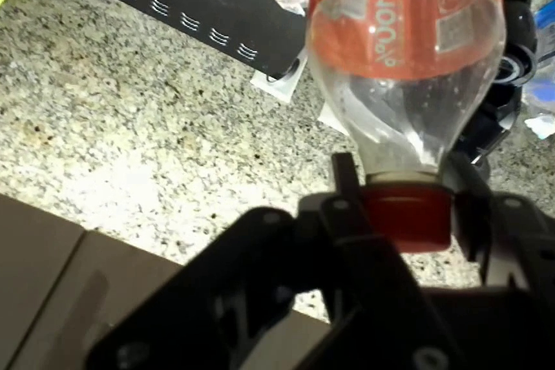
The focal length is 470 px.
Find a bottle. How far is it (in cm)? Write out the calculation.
Location: (406, 35)
Edges: (315, 79), (493, 79)
Size in the image = 493 − 315 = 178 px
Physical size ≈ 6.0 cm
Depth = focal length × physical size / size in the image = 470 × 6.0 / 178 = 15.8 cm
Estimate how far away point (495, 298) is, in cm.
9.5
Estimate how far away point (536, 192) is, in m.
0.955
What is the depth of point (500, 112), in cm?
54.8
